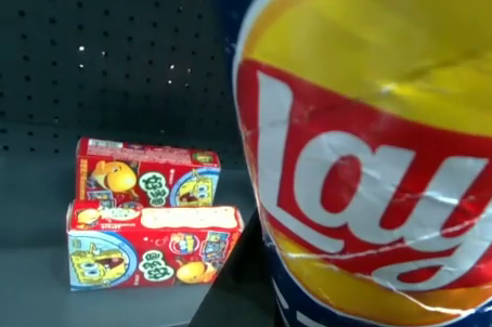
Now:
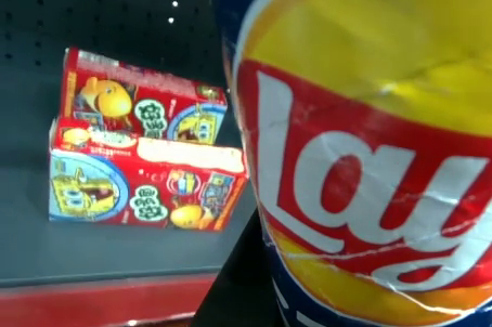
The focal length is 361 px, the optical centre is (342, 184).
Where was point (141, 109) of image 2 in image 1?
[145, 182]
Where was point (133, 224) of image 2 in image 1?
[144, 285]
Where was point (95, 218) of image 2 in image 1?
[110, 284]
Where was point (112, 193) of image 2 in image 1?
[122, 260]
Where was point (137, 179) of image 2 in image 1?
[143, 246]
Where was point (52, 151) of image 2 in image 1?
[69, 231]
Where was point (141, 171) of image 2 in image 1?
[146, 238]
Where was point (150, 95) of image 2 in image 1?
[151, 169]
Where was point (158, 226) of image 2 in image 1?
[167, 285]
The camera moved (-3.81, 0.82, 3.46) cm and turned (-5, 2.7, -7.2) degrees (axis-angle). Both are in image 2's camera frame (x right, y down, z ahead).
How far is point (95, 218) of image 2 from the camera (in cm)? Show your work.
In image 1: (110, 284)
Lens distortion: small
With the camera's turn undone = (110, 284) rotated by (5, -2.7, 7.2) degrees = (80, 222)
Shift in x = 80 − 95 = -15 px
Pixels from centre = 80 − 342 = -262 px
Depth = (focal length × move right − pixels from centre × move ahead) ÷ shift = (361 × (-3.81) − (-262) × 3.46) ÷ (-15) = (-1375.41 − (-906.52)) ÷ (-15) = -468.89 ÷ (-15) = 31.3 cm
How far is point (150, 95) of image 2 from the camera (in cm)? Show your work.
In image 1: (151, 169)
Lens distortion: small
With the camera's turn undone = (151, 169) rotated by (5, -2.7, 7.2) degrees = (132, 111)
Shift in x = 132 − 150 = -18 px
Pixels from centre = 132 − 342 = -210 px
Depth = (focal length × move right − pixels from centre × move ahead) ÷ shift = (361 × (-3.81) − (-210) × 3.46) ÷ (-18) = (-1375.41 − (-726.6)) ÷ (-18) = -648.81 ÷ (-18) = 36.0 cm
